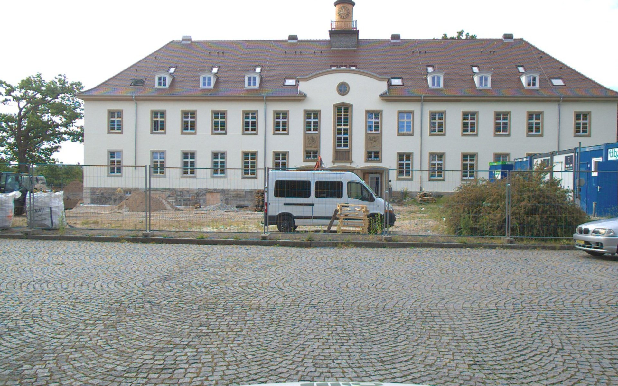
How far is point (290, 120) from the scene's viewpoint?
49.3m

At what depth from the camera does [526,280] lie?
871 cm

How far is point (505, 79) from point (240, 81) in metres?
25.8

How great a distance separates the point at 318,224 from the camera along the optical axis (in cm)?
2071

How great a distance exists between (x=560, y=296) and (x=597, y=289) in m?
0.93

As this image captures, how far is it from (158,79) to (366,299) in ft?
158

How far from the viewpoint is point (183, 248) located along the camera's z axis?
13111 mm

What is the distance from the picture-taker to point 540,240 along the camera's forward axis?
49.4 ft

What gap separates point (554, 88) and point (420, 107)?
41.5ft

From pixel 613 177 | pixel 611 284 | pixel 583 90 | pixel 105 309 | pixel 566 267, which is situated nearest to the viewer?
pixel 105 309

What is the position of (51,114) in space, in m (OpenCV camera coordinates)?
(-37.85, -10.30, 74.81)

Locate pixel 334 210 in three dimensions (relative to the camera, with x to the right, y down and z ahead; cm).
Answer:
(83, 78, 2063)

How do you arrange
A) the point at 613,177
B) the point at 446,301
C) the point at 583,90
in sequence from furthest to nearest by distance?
the point at 583,90
the point at 613,177
the point at 446,301

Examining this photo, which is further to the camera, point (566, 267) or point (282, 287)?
point (566, 267)

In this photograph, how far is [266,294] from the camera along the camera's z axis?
740cm

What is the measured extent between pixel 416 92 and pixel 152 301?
147 feet

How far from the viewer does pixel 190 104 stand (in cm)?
4991

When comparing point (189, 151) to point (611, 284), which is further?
point (189, 151)

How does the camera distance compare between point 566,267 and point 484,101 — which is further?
point 484,101

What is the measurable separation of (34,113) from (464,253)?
8098cm

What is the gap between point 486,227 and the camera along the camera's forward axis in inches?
625

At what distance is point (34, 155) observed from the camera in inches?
3057

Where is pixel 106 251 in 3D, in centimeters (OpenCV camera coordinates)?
(-488, 138, 1219)
